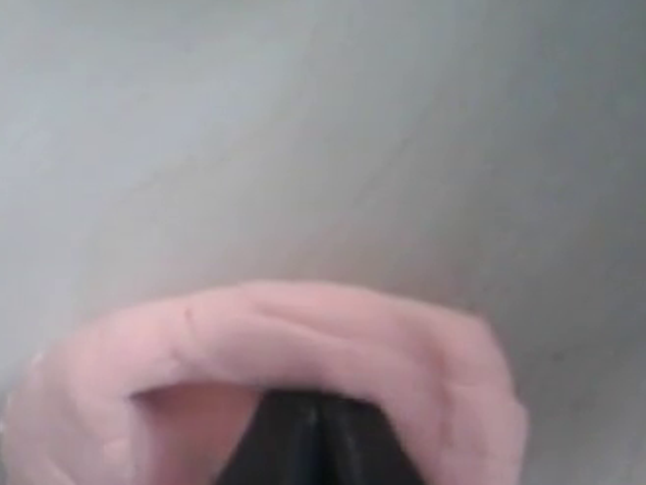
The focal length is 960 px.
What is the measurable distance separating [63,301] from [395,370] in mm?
45

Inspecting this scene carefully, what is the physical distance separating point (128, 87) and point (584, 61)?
0.06 meters

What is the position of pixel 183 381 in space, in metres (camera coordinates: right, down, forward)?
(-0.018, 0.018, 0.124)

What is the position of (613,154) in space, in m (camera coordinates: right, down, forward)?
(0.039, -0.012, 0.130)

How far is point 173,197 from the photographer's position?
4.95 inches

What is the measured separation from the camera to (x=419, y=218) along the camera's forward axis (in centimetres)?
13.0

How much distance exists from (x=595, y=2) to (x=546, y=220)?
29 mm

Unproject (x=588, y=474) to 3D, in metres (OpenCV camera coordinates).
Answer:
(0.038, 0.033, 0.142)

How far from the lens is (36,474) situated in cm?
12.4

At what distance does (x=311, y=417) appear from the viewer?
0.351 ft

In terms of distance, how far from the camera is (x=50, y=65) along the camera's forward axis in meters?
0.12

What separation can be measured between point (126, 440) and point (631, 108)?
79 mm

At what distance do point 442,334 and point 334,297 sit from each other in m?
0.01

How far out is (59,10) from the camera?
0.12 m

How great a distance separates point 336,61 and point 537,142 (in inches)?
1.14

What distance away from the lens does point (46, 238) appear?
0.13 meters

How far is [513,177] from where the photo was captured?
130 millimetres

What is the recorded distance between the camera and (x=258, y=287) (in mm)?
125

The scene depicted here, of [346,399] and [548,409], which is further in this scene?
[548,409]
